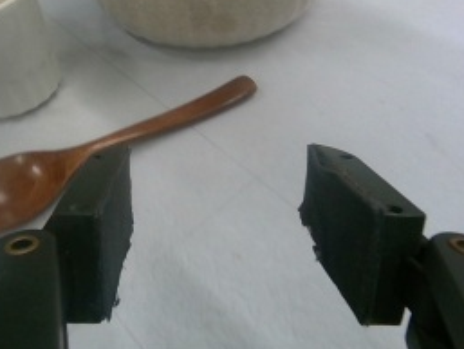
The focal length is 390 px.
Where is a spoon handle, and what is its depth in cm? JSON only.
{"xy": [235, 91], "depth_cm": 23.4}
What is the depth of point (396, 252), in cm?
7.1
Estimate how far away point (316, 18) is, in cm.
28.4
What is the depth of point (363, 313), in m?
0.075
